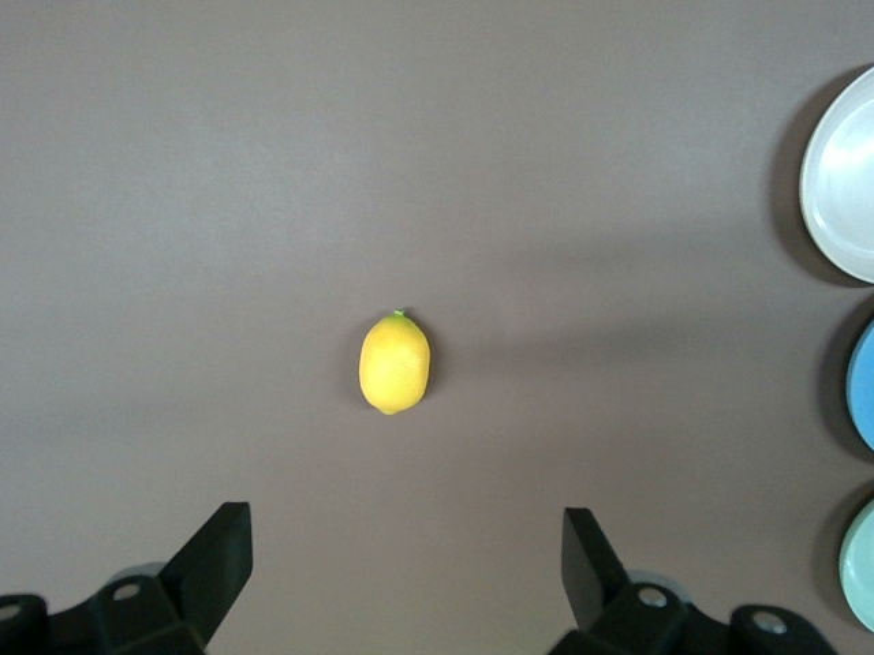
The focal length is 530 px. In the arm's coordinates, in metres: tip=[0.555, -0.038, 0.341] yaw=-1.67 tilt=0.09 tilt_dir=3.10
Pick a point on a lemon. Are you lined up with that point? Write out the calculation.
Lemon: pixel (396, 354)
Where the gripper would land: (427, 341)
Offset right in the image ~ -0.025 m
Offset up in the image ~ -0.007 m
Image right, in the arm's axes = (cos(yaw), sin(yaw)) = (cos(-1.67), sin(-1.67)) = (-0.099, -0.995)
Image up, in the arm's axes = (-sin(yaw), cos(yaw)) = (0.995, -0.099)
Move = offset right * image right + offset up * image up = -0.025 * (-0.099, -0.995) + (-0.007) * (0.995, -0.099) = (-0.004, 0.026) m
New position = tip + move = (0.555, -0.038) + (-0.004, 0.026) = (0.551, -0.012) m
Distance to move = sqrt((-0.004)**2 + 0.026**2) = 0.026 m
Lined up (within 0.02 m)? 0.026 >= 0.02, so no
